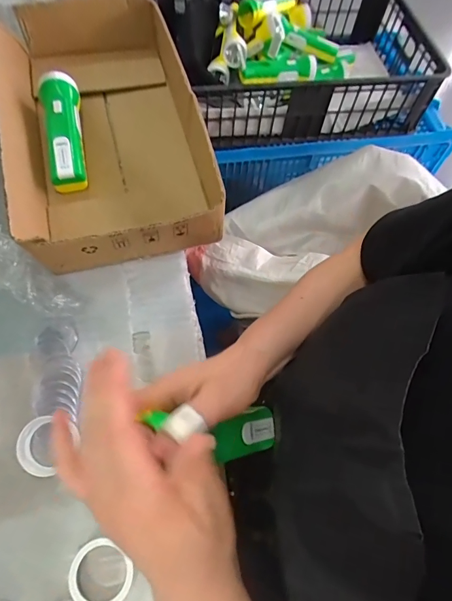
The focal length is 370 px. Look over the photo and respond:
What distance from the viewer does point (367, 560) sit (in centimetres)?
17.5

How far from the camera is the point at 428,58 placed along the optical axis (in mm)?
873

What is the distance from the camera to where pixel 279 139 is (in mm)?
852

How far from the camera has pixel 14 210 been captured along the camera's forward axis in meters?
0.394

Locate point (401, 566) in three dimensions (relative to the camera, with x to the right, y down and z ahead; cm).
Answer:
(8.0, 12.1, 16.2)

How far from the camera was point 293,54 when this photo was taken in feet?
3.038

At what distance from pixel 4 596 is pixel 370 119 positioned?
102.9 centimetres

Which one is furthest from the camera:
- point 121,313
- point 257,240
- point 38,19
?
point 257,240

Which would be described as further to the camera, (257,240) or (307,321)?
(257,240)

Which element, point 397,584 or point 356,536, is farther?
point 356,536

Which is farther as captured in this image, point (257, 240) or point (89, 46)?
point (257, 240)

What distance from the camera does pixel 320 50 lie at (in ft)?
3.010

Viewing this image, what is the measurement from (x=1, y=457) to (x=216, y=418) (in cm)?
22.9

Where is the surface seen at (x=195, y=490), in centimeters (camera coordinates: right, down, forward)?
(-1.7, 10.4, 19.6)

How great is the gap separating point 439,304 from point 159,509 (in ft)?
0.641

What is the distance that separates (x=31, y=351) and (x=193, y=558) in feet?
0.942

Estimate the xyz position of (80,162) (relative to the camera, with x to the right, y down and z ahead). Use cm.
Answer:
(-18.5, -17.4, 48.1)

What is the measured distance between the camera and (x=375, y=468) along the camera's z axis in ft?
0.623

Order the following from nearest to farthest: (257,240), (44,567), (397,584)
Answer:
(397,584) → (44,567) → (257,240)

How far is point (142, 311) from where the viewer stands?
41.4 centimetres

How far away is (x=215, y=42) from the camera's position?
900 millimetres

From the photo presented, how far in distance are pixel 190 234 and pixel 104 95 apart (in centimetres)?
31.0

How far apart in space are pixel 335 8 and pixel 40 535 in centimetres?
122.4
